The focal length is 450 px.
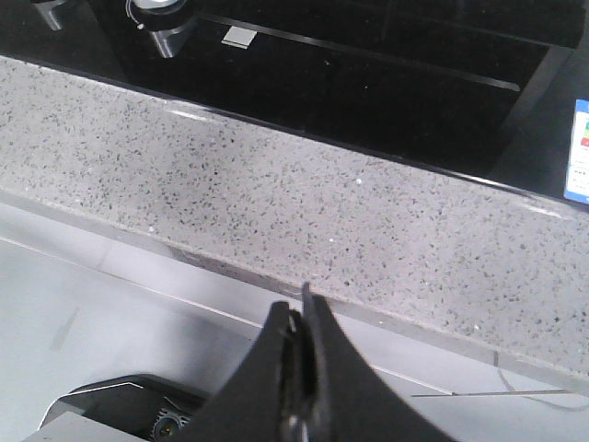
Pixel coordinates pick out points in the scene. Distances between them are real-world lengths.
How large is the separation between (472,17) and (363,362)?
280 mm

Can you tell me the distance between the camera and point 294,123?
0.27m

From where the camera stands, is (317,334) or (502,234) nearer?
(317,334)

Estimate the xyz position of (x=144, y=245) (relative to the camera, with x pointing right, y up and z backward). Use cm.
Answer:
(-8.4, -2.0, -25.9)

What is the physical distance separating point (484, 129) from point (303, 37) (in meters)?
0.13

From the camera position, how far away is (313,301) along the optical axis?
102mm

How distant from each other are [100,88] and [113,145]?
0.04 m

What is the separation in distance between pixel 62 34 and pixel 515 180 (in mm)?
298

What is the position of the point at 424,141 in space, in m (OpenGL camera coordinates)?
(0.077, 0.040, -0.261)

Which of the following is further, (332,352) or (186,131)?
(186,131)

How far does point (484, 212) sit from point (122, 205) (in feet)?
0.66

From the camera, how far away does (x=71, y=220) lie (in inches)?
10.33

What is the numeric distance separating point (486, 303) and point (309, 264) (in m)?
0.09

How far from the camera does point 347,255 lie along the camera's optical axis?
242mm

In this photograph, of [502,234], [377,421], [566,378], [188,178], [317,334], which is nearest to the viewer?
[377,421]

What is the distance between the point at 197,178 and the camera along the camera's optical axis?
10.37 inches

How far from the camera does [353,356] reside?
0.270 ft

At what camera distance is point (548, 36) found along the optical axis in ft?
0.94

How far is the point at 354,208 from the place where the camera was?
0.25 meters

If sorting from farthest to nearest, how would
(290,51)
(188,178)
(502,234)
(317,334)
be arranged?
(290,51) > (188,178) > (502,234) > (317,334)

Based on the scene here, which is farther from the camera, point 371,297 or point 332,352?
point 371,297

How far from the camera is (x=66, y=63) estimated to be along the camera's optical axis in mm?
295

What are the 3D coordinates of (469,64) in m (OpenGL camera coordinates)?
(0.109, 0.089, -0.280)
